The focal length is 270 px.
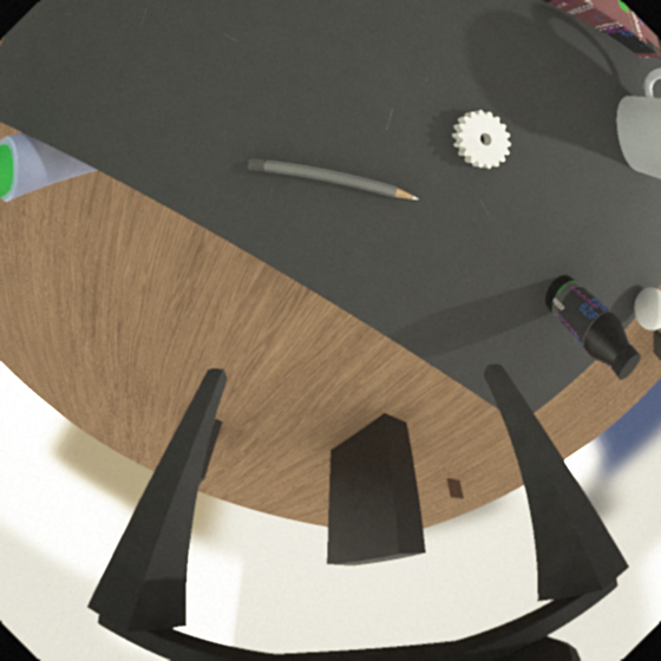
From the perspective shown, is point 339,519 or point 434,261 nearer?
point 434,261

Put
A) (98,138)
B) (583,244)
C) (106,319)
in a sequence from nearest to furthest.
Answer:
(98,138), (583,244), (106,319)

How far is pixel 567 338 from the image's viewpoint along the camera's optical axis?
26.7 centimetres

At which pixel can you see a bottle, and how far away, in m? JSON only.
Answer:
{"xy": [591, 325], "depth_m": 0.166}

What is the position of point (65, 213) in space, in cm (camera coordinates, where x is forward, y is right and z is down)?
(94.9, -155.0, -68.7)

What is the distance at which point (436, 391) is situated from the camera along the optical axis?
1664 mm

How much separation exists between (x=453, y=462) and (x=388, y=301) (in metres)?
2.722

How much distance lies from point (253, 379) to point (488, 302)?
1.569m

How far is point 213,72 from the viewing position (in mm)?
129

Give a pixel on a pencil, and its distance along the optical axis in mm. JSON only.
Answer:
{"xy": [327, 177], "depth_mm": 178}

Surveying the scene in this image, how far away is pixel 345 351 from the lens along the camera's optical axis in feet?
4.845

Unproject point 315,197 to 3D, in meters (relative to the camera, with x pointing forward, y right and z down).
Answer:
(0.195, -0.011, -0.103)

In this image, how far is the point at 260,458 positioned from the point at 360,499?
1161 millimetres

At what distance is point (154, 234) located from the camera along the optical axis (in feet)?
3.558

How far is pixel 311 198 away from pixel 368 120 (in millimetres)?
77

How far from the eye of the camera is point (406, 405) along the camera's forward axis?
1.749 meters

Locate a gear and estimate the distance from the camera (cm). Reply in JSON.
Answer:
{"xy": [490, 137], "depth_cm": 14.6}

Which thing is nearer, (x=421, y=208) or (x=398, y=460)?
(x=421, y=208)

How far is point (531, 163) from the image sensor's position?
159mm

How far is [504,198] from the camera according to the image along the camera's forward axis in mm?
183
